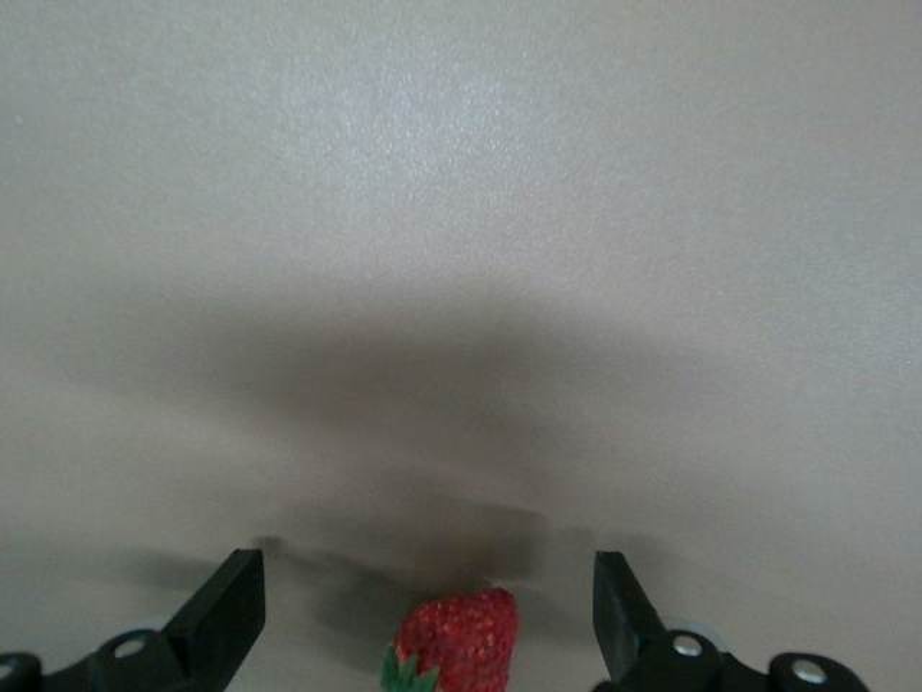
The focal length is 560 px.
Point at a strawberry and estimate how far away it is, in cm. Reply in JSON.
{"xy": [455, 640], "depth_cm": 14.2}
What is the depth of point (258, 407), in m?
0.147
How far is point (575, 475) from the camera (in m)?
0.156
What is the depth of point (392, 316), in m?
0.145
